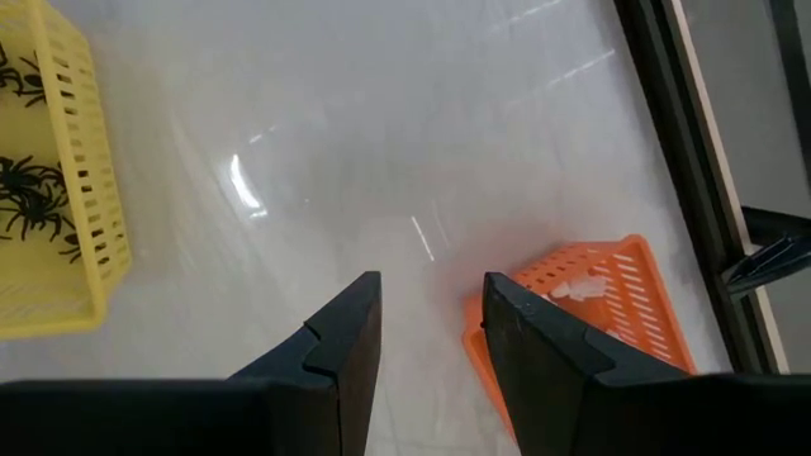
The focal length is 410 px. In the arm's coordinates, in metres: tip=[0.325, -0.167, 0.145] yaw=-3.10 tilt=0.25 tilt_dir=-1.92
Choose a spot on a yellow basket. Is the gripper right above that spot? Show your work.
Yellow basket: at (55, 291)
Where the gripper would land: (397, 226)
Offset right in the picture: about -0.183 m
Offset up in the picture: about -0.029 m
Picture right, in the arm's axes = (cos(yaw), sin(yaw)) = (cos(-3.10), sin(-3.10)) = (-0.999, -0.042)
Picture up, in the arm's axes = (-sin(yaw), cos(yaw)) = (0.042, -0.999)
Move = offset right * picture right + offset up * picture up = -0.183 * (-0.999, -0.042) + (-0.029) * (0.042, -0.999) = (0.182, 0.037) m
Goal = tip + move = (0.325, -0.167) + (0.182, 0.037) = (0.507, -0.130) m
Length of the move = sqrt(0.182^2 + 0.037^2) = 0.186 m
Lined up (within 0.02 m)? 0.186 >= 0.02, so no
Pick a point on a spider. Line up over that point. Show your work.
Spider: at (38, 207)
Where the gripper would land: (397, 226)
Offset right in the picture: about -0.195 m
Offset up in the picture: about 0.015 m
Picture right, in the arm's axes = (cos(yaw), sin(yaw)) = (cos(-3.10), sin(-3.10)) = (-0.999, -0.042)
Picture up, in the arm's axes = (-sin(yaw), cos(yaw)) = (0.042, -0.999)
Move = offset right * picture right + offset up * picture up = -0.195 * (-0.999, -0.042) + 0.015 * (0.042, -0.999) = (0.195, -0.007) m
Goal = tip + move = (0.325, -0.167) + (0.195, -0.007) = (0.520, -0.174) m
Length of the move = sqrt(0.195^2 + (-0.007)^2) = 0.195 m
Already lined up (within 0.02 m)? 0.195 >= 0.02, so no
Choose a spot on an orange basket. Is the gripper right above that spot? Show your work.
Orange basket: at (629, 312)
Where the gripper would land: (397, 226)
Offset right in the picture: about 0.147 m
Offset up in the picture: about -0.054 m
Picture right, in the arm's axes = (cos(yaw), sin(yaw)) = (cos(-3.10), sin(-3.10)) = (-0.999, -0.042)
Picture up, in the arm's axes = (-sin(yaw), cos(yaw)) = (0.042, -0.999)
Move = offset right * picture right + offset up * picture up = 0.147 * (-0.999, -0.042) + (-0.054) * (0.042, -0.999) = (-0.149, 0.048) m
Goal = tip + move = (0.325, -0.167) + (-0.149, 0.048) = (0.176, -0.119) m
Length of the move = sqrt((-0.149)^2 + 0.048^2) = 0.157 m
Lined up (within 0.02 m)? 0.157 >= 0.02, so no
